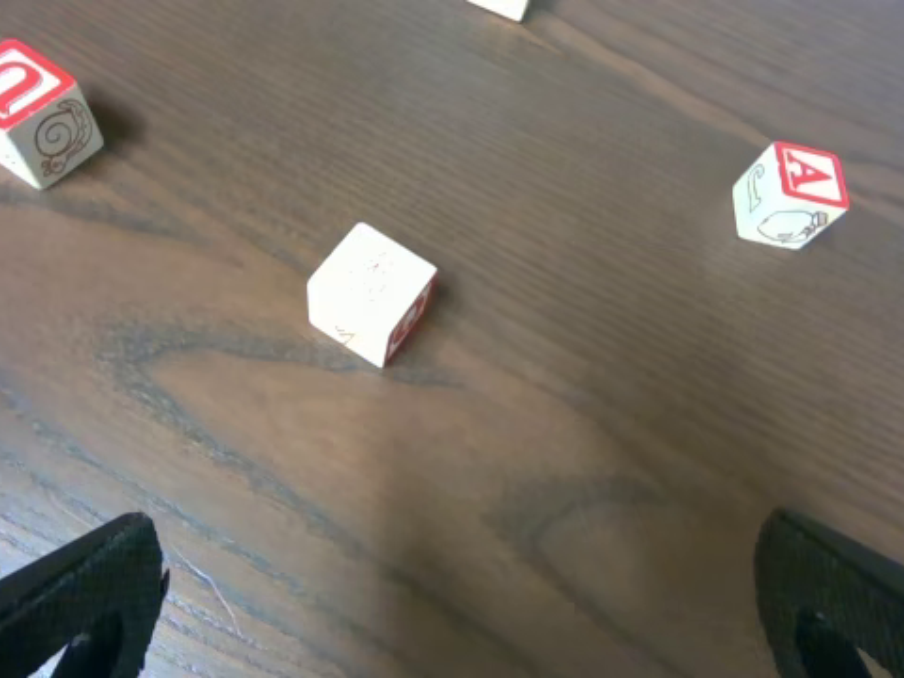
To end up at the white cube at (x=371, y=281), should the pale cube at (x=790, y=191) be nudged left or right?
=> left
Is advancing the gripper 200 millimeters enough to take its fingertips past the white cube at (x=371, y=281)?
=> yes
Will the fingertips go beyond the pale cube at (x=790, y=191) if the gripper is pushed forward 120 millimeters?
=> no
